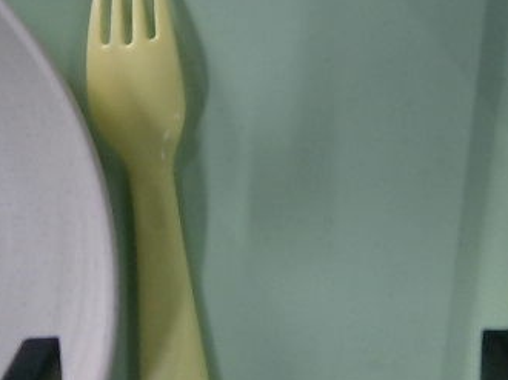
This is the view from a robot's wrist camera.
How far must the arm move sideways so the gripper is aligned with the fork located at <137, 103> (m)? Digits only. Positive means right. -0.032
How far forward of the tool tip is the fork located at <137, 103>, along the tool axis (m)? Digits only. 0.029
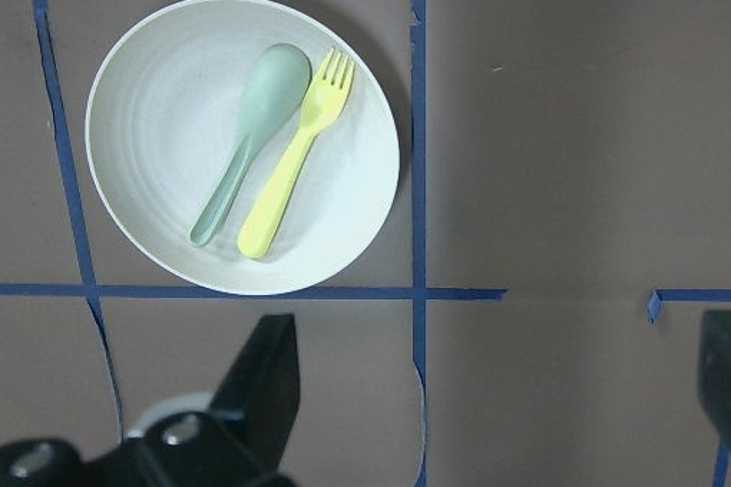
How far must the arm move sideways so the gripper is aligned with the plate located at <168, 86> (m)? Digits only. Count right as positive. -0.200
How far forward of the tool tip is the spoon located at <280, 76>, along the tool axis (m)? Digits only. 0.269
